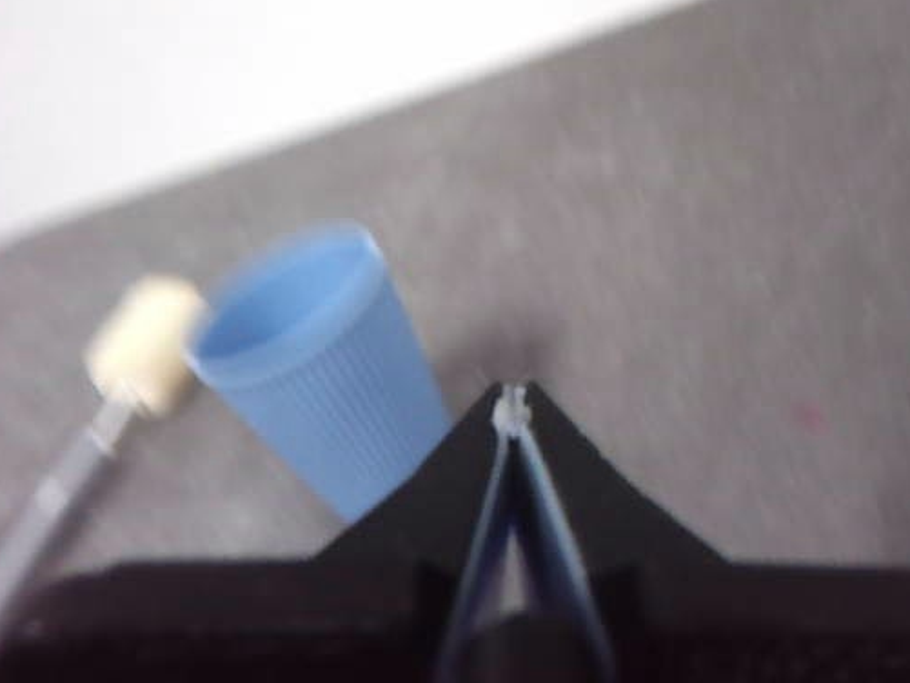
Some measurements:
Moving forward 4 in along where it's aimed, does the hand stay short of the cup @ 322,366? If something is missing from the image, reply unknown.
yes
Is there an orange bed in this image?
no
